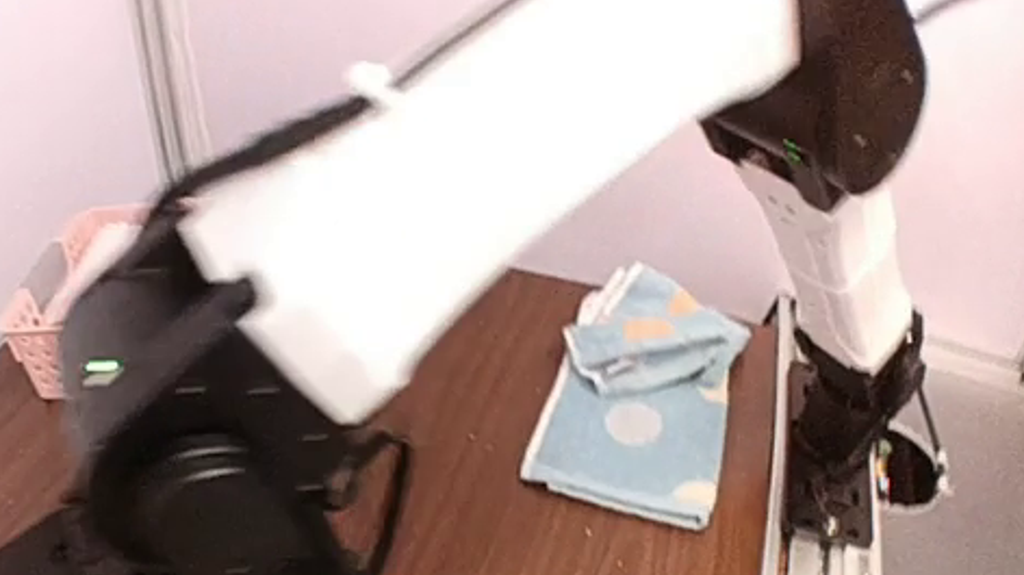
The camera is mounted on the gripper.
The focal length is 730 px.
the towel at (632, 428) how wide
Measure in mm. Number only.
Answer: 140
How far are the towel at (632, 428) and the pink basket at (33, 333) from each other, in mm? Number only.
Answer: 482
